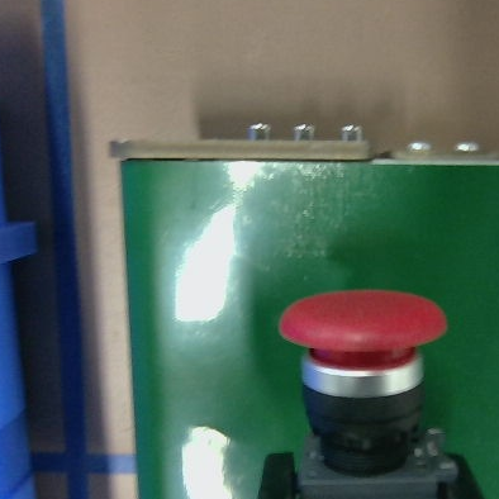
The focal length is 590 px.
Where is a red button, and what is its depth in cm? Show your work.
Pixel: (356, 328)
Edges: (280, 328), (446, 328)
Span in the image = 446 - 280 = 166 px
True span ~ 4.2 cm
Depth = focal length * true span / span in the image = 590 * 4.2 / 166 = 14.9 cm
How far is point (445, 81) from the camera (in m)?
0.239
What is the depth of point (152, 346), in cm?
19.3
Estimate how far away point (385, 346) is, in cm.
13.7
